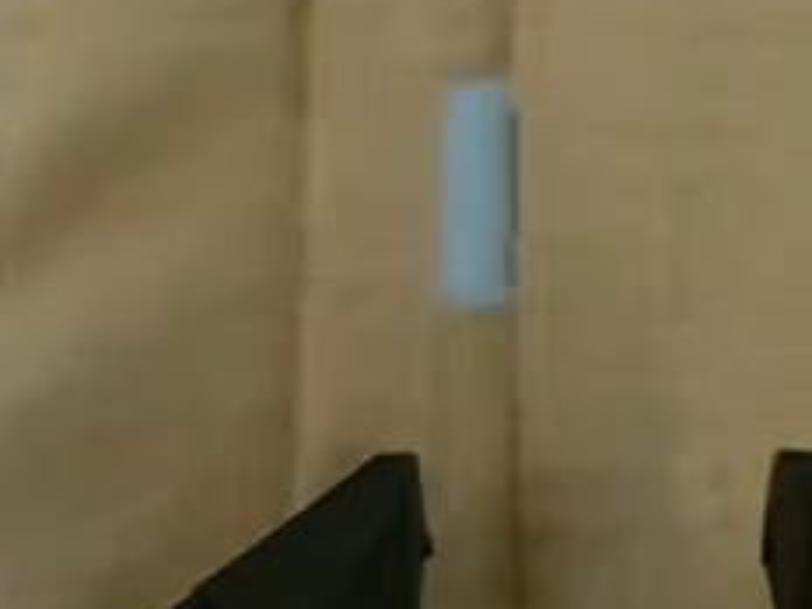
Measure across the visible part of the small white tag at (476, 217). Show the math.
Actual size: about 2.8 cm
Edges: (476, 78), (476, 306)
Apparent size = 306 - 78 = 228 px
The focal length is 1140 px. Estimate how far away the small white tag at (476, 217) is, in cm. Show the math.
Depth = focal length * actual size / apparent size = 1140 * 2.8 / 228 = 14.0 cm
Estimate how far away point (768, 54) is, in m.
0.142
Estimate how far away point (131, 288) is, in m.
0.132
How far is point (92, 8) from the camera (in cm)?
13.4
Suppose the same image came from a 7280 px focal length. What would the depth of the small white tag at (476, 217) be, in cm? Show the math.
Depth = focal length * actual size / apparent size = 7280 * 2.8 / 228 = 89.4 cm
